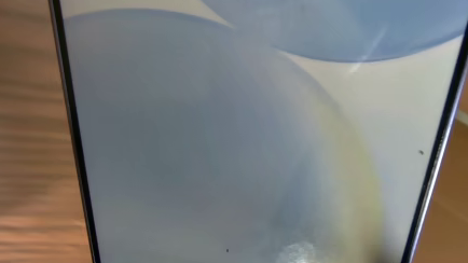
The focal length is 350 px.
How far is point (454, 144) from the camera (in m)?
0.940
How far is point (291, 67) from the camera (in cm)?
6.8
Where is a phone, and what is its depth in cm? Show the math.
Location: (263, 81)
Endpoints: (77, 162), (439, 162)
Apparent size = 439 - 77 = 362 px
Actual size: about 7.8 cm
Depth = focal length * actual size / apparent size = 350 * 7.8 / 362 = 7.5 cm
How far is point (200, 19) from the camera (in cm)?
6.5
